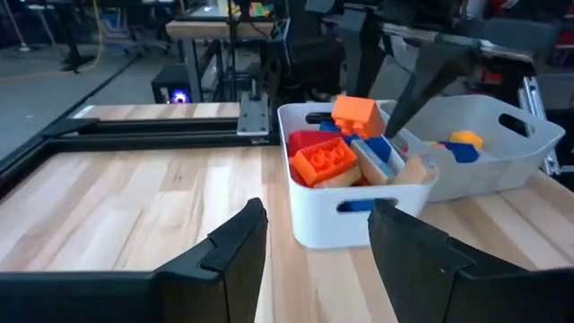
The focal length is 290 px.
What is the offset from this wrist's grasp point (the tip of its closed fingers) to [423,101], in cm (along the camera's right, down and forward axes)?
(9.6, -6.9, 11.9)

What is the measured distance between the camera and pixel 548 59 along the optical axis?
16.9 cm

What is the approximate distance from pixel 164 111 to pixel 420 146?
0.477 metres

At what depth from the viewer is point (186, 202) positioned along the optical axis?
351 millimetres

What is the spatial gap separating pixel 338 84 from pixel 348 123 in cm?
22.7

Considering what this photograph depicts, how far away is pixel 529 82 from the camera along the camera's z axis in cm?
43.7

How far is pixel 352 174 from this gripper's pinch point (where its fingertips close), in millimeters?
205

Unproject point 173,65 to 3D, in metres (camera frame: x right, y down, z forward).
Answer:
(-0.851, -0.721, 2.116)

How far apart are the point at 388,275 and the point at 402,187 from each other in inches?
7.09

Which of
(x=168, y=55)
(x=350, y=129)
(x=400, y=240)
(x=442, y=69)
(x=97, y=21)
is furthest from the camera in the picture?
(x=168, y=55)

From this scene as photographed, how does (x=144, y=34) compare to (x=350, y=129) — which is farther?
(x=144, y=34)

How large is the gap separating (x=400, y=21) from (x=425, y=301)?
0.716 ft

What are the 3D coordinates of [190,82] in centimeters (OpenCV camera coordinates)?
(-59.9, -49.2, 174.8)

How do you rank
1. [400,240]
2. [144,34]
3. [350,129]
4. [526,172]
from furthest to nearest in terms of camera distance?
[144,34], [526,172], [350,129], [400,240]

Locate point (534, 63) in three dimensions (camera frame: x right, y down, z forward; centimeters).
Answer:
(14.4, -5.9, 16.9)

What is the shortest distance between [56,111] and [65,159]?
9.438ft

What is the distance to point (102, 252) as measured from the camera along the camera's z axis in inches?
11.24

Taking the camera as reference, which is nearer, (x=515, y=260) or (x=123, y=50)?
(x=515, y=260)

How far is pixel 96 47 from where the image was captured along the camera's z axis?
3915mm

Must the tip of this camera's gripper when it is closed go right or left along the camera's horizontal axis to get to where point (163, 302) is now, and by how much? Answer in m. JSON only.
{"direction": "left", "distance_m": 0.026}

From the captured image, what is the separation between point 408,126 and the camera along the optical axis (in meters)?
0.439

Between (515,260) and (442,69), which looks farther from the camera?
(515,260)

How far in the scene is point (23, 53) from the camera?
4.069 metres

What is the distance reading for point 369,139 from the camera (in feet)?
1.186

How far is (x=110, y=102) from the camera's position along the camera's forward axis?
280.6cm

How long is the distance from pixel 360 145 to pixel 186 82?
174.0cm

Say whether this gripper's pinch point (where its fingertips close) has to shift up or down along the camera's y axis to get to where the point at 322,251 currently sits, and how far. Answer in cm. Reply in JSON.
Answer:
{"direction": "down", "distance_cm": 6.9}
